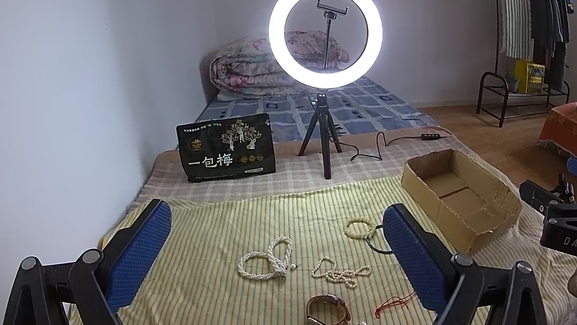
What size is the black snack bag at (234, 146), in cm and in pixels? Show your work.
Physical size ≈ 23.6 cm
Opposite edges: (180, 154), (272, 142)
Size in pixels = sqrt((272 - 180)^2 + (154 - 142)^2) = 93 px
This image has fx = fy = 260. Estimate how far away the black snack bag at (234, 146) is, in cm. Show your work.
Depth = focal length * physical size / size in pixels = 260 * 23.6 / 93 = 66.0 cm
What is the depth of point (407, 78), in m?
1.850
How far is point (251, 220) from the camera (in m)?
0.488
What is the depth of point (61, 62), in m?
0.337
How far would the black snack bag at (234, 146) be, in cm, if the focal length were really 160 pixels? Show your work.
Depth = focal length * physical size / size in pixels = 160 * 23.6 / 93 = 40.6 cm
